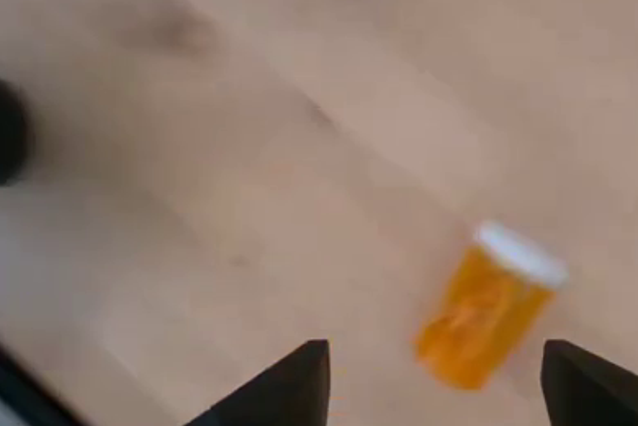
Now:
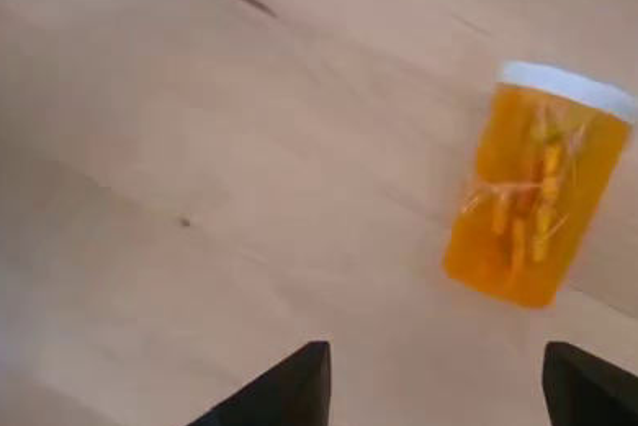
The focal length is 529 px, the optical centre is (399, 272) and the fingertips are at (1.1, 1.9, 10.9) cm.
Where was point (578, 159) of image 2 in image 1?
[514, 306]
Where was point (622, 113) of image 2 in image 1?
[548, 283]
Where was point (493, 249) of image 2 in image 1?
[447, 345]
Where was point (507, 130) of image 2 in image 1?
[473, 273]
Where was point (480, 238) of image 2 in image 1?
[440, 336]
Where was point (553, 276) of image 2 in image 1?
[484, 373]
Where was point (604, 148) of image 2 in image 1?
[533, 303]
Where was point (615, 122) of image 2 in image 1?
[543, 289]
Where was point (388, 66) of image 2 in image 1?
[409, 194]
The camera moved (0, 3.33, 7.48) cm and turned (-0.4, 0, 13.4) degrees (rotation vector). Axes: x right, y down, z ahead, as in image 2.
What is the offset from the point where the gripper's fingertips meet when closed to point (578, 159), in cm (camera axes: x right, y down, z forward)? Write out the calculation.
In image 1: (514, 306)
Lens distortion: small
With the camera's turn undone = (514, 306) rotated by (0.4, 0, -13.4) degrees = (518, 275)
Disparity in y = 275 - 159 = 116 px
Pixels from centre = 275 - 272 = 3 px
Depth = (focal length × move down - pixels from centre × move ahead) / disparity = (529 × 3.33 - 3 × 7.48) / 116 = (1761.57 - 22.44) / 116 = 1739.13 / 116 = 15.0 cm
Right of the camera = (x - centre x) × depth / focal length = (578 - 399) × 15.0 / 529 = 5.1 cm
Down from the camera = (y - centre y) × depth / focal length = (159 - 272) × 15.0 / 529 = -3.2 cm
From the fingertips = (right, down, depth) - fingertips = (5.1, -3.2, 15.0) - (1.1, 1.9, 10.9) = (4.0, -5.1, 4.1) cm
Between the fingers? no
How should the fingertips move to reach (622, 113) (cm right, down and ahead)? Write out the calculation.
In image 1: (548, 283)
Lens distortion: small
With the camera's turn undone = (548, 283) rotated by (0.4, 0, -13.4) degrees = (546, 245)
Disparity in y = 245 - 113 = 132 px
Pixels from centre = 245 - 272 = -27 px
Depth = (focal length × move down - pixels from centre × move ahead) / disparity = (529 × 3.33 - (-27) × 7.48) / 132 = (1761.57 - (-201.96)) / 132 = 1963.53 / 132 = 14.9 cm
Right of the camera = (x - centre x) × depth / focal length = (622 - 399) × 14.9 / 529 = 6.3 cm
Down from the camera = (y - centre y) × depth / focal length = (113 - 272) × 14.9 / 529 = -4.5 cm
From the fingertips = (right, down, depth) - fingertips = (6.3, -4.5, 14.9) - (1.1, 1.9, 10.9) = (5.2, -6.4, 4.0) cm
Between the fingers? no
